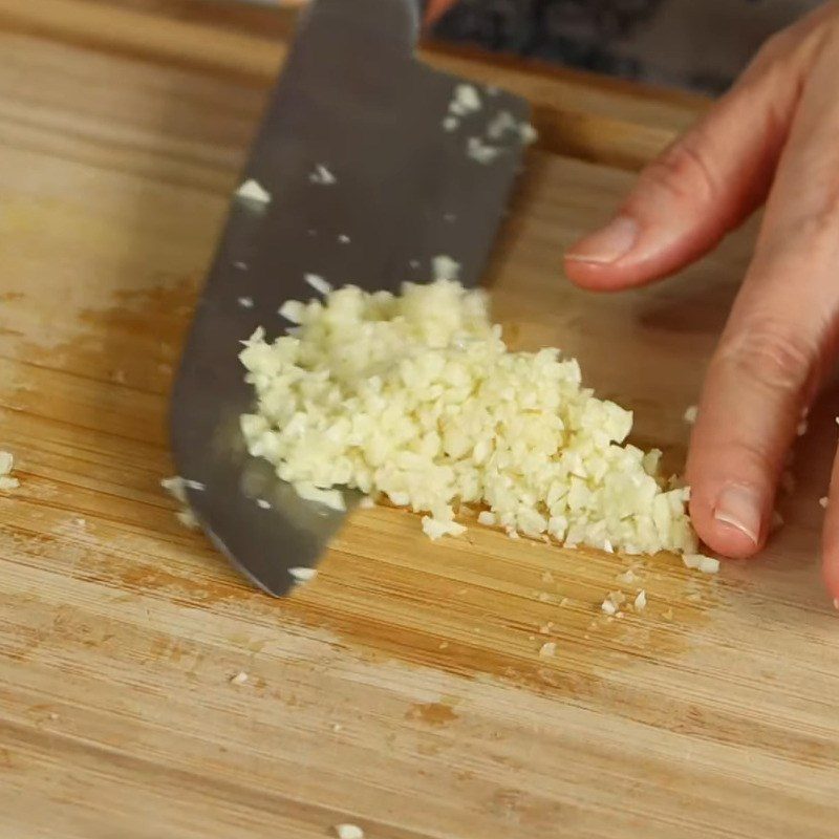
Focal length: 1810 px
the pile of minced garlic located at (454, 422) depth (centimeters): 31.6
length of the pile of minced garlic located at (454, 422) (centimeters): 9.0
